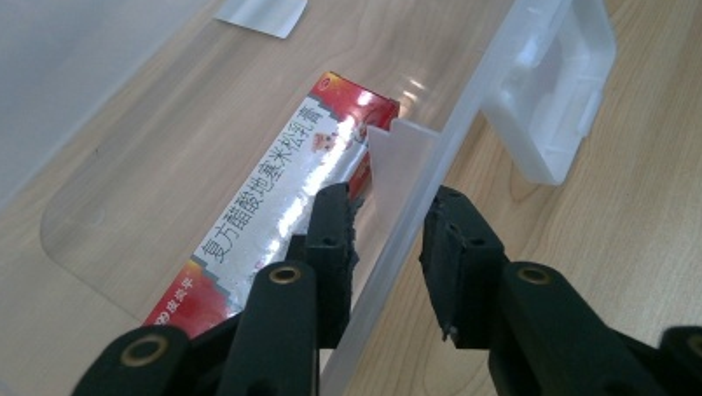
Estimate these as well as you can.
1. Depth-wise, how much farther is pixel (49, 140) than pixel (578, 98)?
~3.3in
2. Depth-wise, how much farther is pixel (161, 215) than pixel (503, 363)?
~4.8in
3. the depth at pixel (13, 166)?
~8.3in
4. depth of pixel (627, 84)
~8.0in
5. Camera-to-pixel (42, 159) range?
~8.4in
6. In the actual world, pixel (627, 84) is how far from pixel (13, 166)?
~13.5in
